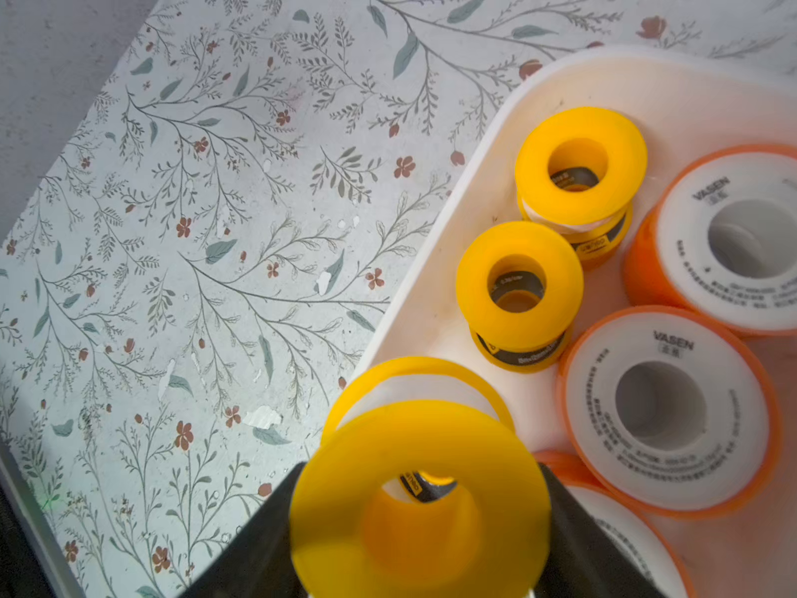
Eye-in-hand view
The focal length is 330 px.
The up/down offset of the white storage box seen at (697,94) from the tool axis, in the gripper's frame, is 9.5cm up.
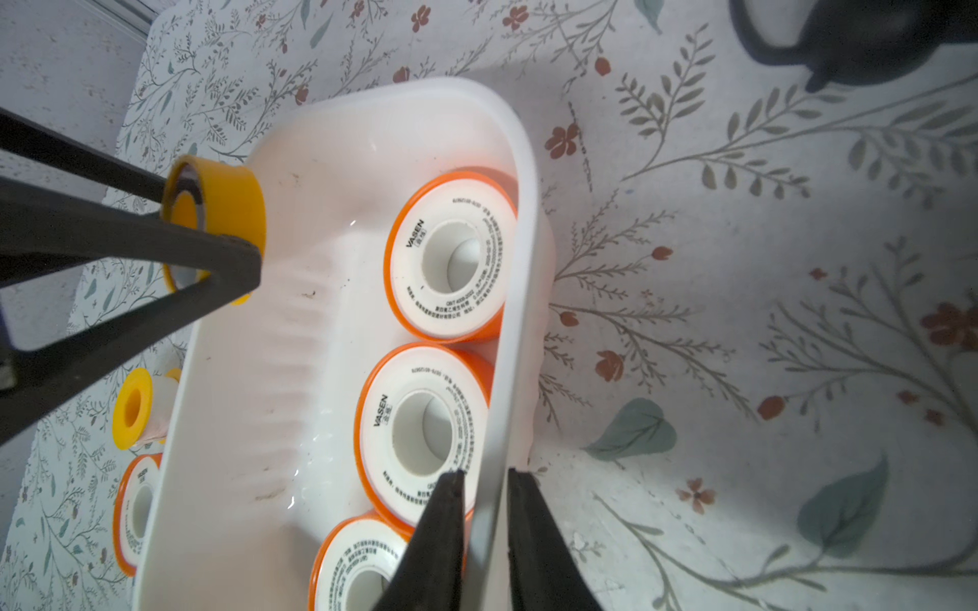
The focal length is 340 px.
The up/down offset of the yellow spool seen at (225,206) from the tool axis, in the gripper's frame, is 6.1cm up.
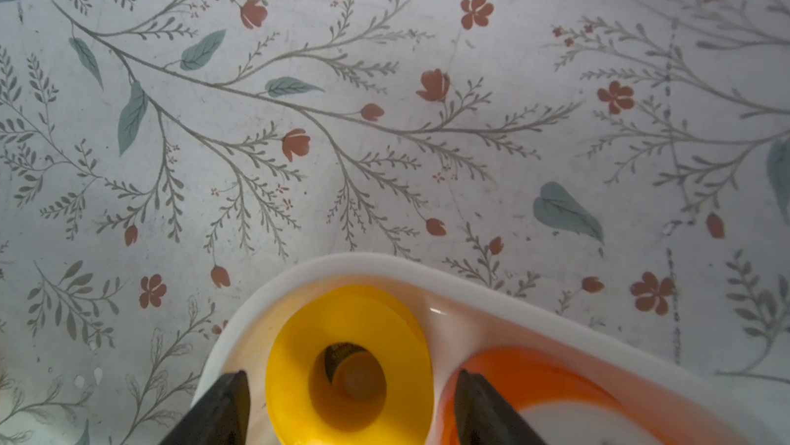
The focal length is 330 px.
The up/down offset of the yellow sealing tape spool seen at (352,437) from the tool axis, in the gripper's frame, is 2.7cm down.
